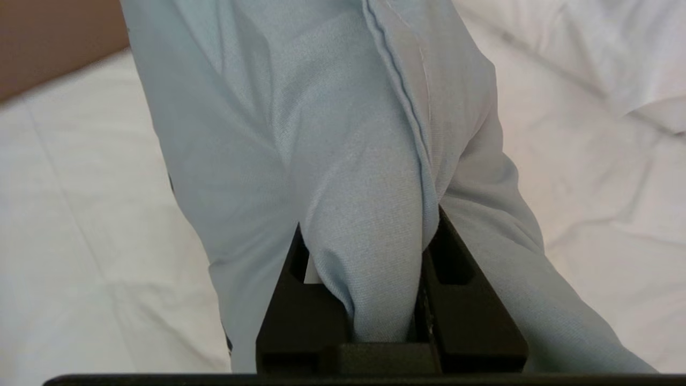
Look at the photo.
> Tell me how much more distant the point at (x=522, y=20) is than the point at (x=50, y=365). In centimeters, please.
Around 26.6 cm deeper.
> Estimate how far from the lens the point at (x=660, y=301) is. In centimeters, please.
Its depth is about 45.9 cm.
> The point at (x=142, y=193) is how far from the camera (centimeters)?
Around 47.4 cm.
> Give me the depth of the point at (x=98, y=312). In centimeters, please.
40.0 cm, roughly.
